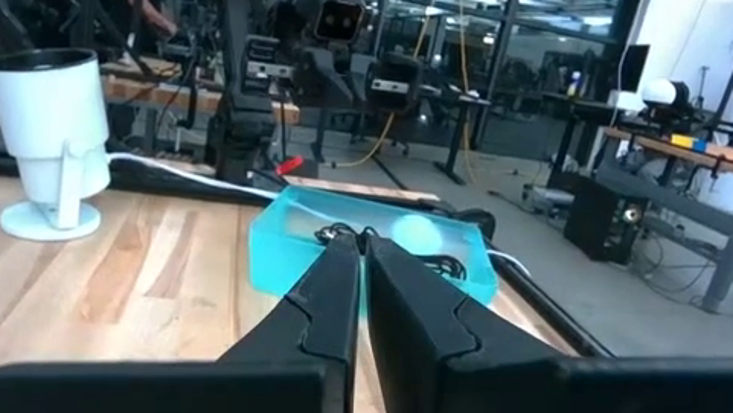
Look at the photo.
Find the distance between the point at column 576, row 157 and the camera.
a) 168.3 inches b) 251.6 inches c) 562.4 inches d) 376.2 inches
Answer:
a
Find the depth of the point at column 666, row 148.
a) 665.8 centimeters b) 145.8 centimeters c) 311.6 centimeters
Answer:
c
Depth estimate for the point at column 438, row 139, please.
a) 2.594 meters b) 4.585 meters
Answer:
b
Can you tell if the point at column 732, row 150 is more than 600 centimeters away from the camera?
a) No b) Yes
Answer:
a
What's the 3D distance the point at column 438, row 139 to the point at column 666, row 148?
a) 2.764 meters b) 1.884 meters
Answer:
b
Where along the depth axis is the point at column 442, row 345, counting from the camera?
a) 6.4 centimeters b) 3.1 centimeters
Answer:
a
